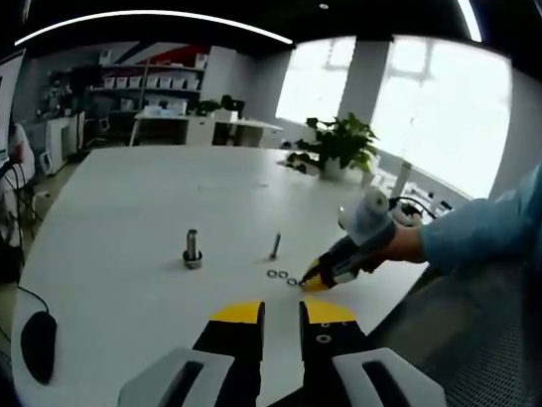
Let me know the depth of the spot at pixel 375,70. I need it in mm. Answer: Roughly 2251 mm.
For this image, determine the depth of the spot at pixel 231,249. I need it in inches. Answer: Roughly 15.9 in.
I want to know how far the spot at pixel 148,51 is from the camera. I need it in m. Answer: Roughly 3.584 m.
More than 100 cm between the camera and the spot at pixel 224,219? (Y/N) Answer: N.
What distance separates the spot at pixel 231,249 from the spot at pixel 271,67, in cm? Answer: Roughly 533.8 cm.
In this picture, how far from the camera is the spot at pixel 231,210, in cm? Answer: Roughly 54.5 cm.
